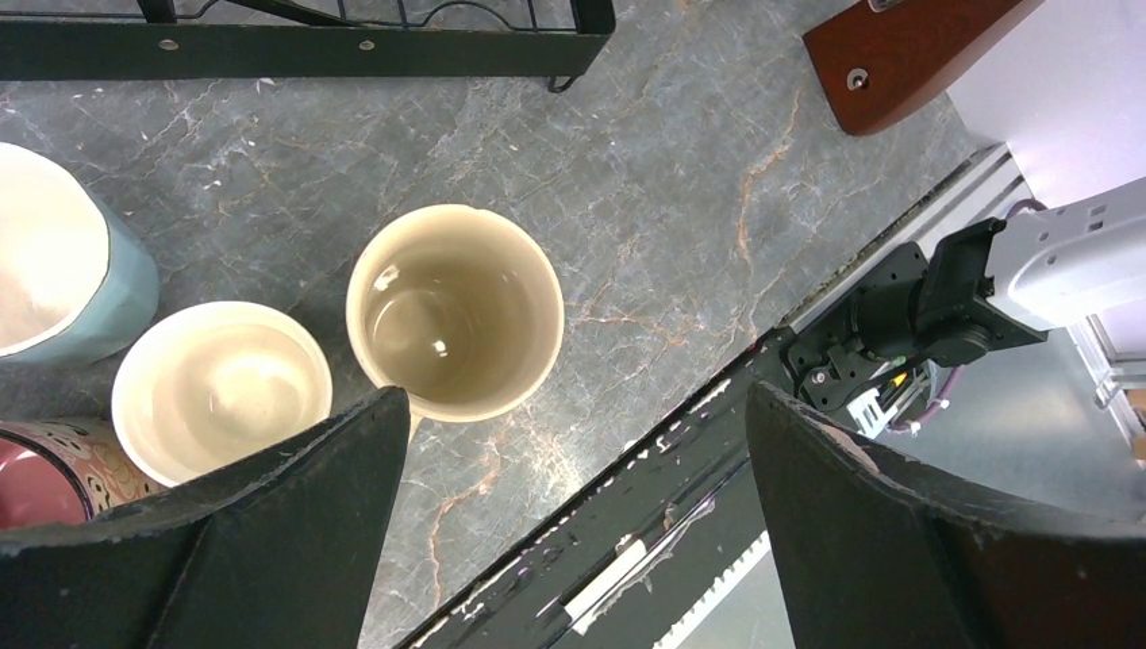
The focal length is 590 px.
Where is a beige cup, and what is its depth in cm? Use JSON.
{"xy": [456, 304], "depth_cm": 37.5}
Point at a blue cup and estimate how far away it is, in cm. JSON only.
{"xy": [93, 323], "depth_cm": 23.3}
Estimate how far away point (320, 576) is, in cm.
10.0
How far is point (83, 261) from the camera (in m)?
0.301
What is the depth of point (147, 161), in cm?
32.8
